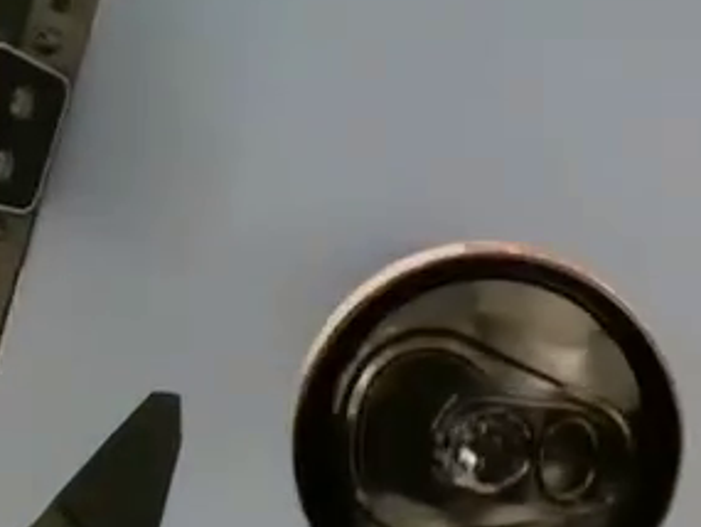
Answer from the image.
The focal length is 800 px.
Operator: If I drew a straight line from the spot at pixel x=586, y=139 to the spot at pixel x=633, y=281, how long would it be? Answer in centimetres.
Robot: about 5.2 centimeters
Operator: Estimate the distance from the camera to the spot at pixel x=89, y=493. Answer in centimetres.
Robot: about 8.9 centimeters
Operator: Please report the distance between the lens and the spot at pixel x=175, y=6. Answer in centimetres.
Robot: about 28.0 centimeters
